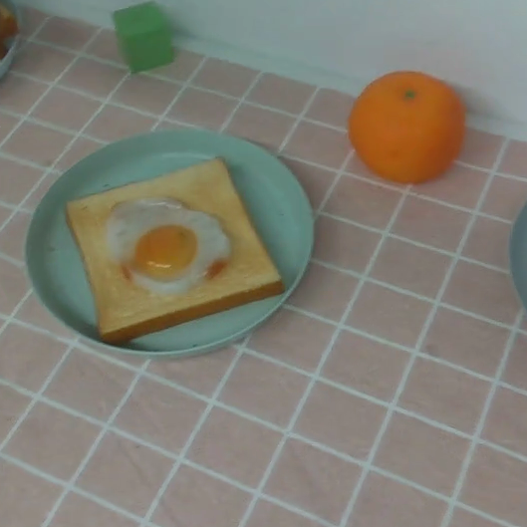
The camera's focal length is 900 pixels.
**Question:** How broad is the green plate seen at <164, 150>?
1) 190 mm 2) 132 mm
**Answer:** 1

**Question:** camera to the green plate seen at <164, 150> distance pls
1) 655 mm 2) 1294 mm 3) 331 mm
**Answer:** 1

